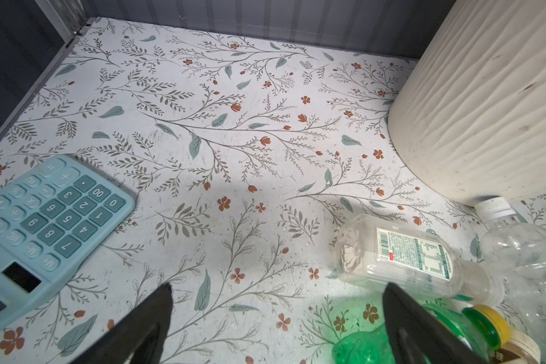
**Left or right: in which direction does the calculator at 44,221 need to move to be horizontally centred, with the camera kept still?**
Right

**Horizontally, does moving the gripper right lead away from the green bottle at 479,325?**
No

**Which vertical direction in the image should the gripper move in to avoid contact with the green bottle at 479,325?**
Up

